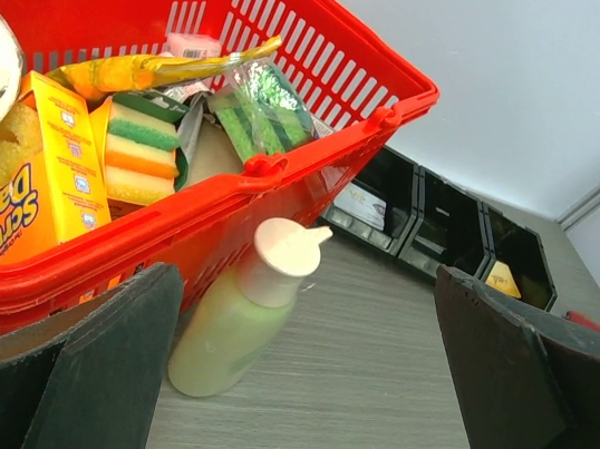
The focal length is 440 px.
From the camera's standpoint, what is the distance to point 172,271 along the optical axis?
0.466ft

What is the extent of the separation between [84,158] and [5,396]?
246 millimetres

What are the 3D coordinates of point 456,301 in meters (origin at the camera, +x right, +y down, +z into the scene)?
(0.046, 0.023, 0.126)

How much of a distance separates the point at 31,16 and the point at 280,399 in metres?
0.409

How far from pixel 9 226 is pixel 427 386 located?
1.435 ft

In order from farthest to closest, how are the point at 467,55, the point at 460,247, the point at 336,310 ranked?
1. the point at 467,55
2. the point at 460,247
3. the point at 336,310

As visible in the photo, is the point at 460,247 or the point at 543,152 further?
the point at 543,152

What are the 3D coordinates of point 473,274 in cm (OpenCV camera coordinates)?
(23.9, 6.9, 59.3)

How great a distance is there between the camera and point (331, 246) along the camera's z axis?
0.583m

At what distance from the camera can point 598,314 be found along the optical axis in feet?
2.565

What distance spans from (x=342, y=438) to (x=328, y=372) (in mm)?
65

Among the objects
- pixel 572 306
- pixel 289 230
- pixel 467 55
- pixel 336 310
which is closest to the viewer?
pixel 289 230

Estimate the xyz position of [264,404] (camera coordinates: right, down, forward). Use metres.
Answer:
(-0.032, 0.165, 0.401)

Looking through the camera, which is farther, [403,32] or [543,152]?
[543,152]

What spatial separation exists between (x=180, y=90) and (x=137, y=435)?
1.054 feet

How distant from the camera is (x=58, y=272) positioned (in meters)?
0.149

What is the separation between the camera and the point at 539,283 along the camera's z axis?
0.636 metres

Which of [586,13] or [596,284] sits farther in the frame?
[596,284]

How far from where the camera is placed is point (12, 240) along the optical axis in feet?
0.821

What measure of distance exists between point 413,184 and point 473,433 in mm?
539

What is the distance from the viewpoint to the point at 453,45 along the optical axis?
2.278 feet

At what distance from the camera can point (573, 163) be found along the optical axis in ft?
2.923

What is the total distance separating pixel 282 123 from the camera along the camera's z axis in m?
0.338
